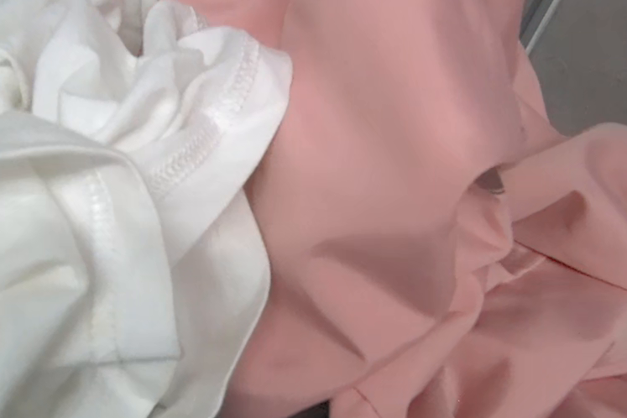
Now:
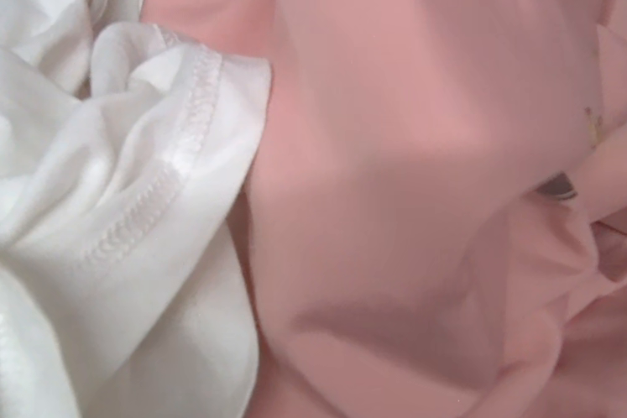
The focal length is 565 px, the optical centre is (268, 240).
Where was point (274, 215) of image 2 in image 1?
[288, 174]
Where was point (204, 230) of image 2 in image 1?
[239, 174]
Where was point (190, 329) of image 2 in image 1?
[213, 255]
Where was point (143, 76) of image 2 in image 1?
[191, 45]
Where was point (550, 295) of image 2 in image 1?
[479, 264]
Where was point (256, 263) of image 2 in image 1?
[266, 213]
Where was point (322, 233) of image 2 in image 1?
[340, 185]
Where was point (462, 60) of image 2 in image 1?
[460, 72]
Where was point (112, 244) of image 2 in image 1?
[173, 170]
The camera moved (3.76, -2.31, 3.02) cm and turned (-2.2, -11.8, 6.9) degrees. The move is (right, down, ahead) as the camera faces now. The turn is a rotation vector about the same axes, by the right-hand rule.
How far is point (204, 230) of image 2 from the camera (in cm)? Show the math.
Same point in image 1: (239, 174)
Lens distortion: small
With the camera's turn undone = (239, 174) rotated by (2.2, 11.8, -6.9) degrees = (347, 148)
Disparity in x = 347 - 204 = 143 px
Pixels from centre = 347 - 268 = 79 px
Depth = (focal length · move right - pixels from centre · move ahead) / disparity = (565 · 3.76 - 79 · 3.02) / 143 = (2124.4 - 238.58) / 143 = 1885.82 / 143 = 13.2 cm
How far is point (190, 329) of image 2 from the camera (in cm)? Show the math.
Same point in image 1: (213, 255)
Lens distortion: small
With the camera's turn undone = (213, 255) rotated by (2.2, 11.8, -6.9) degrees = (330, 233)
Disparity in x = 330 - 190 = 140 px
Pixels from centre = 330 - 268 = 62 px
Depth = (focal length · move right - pixels from centre · move ahead) / disparity = (565 · 3.76 - 62 · 3.02) / 140 = (2124.4 - 187.24) / 140 = 1937.16 / 140 = 13.8 cm
